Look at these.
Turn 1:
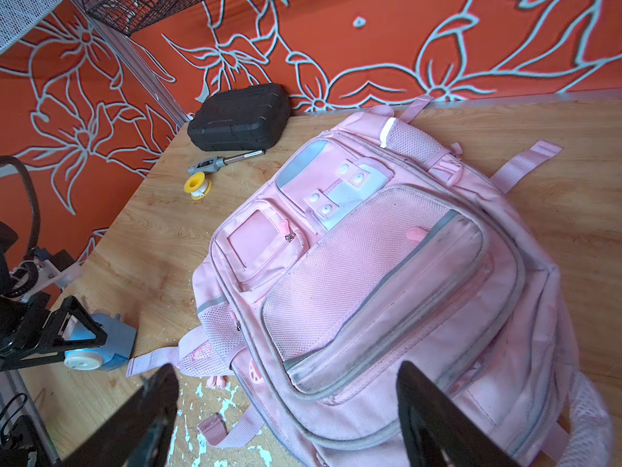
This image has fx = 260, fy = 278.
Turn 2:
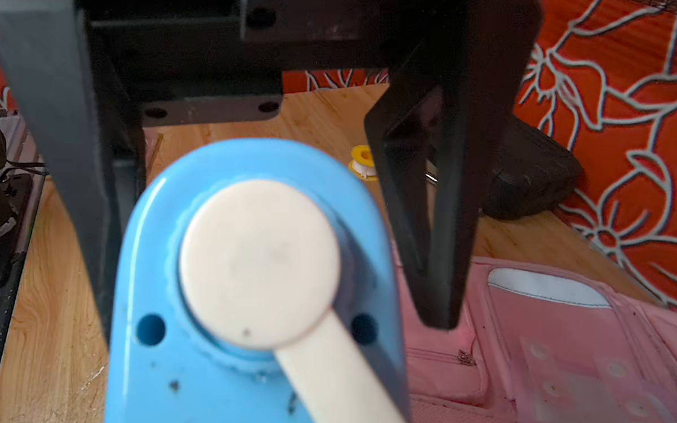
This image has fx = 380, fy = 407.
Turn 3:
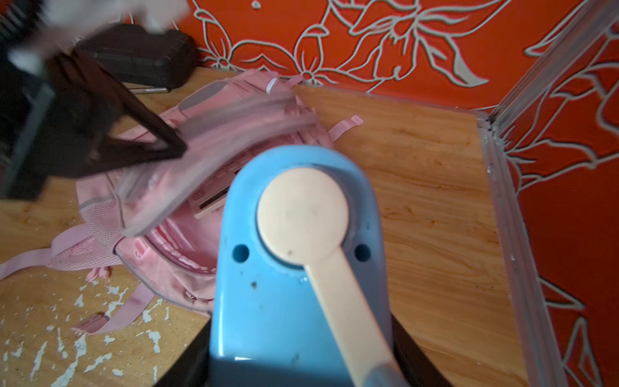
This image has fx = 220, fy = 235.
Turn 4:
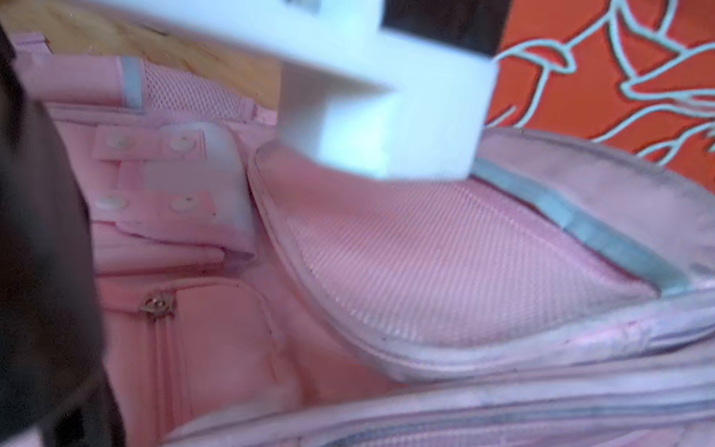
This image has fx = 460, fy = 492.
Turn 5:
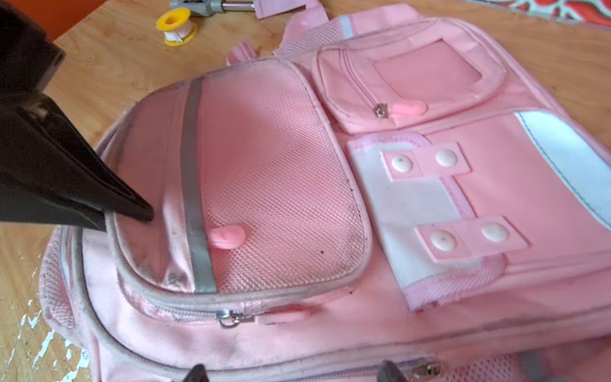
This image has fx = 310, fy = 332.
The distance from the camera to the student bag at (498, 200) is 20.6cm.
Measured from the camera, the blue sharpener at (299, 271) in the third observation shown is 6.1cm away.
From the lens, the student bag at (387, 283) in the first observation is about 23.8cm away.
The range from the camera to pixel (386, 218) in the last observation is 19.6cm.
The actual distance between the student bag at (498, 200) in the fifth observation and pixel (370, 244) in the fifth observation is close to 9.5cm.
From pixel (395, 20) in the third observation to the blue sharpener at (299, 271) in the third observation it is 52.0cm.
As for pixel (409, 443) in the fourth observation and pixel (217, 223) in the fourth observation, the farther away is pixel (217, 223) in the fourth observation.
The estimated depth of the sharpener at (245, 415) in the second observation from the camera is 6.0cm.
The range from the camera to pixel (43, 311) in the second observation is 34.8cm.
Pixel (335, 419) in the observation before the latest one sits 9.1cm from the camera.
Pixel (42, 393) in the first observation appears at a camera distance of 45.8cm.
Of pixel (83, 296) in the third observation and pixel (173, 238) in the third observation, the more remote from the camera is pixel (83, 296) in the third observation.
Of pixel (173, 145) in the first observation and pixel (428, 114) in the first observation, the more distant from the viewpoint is pixel (173, 145) in the first observation.
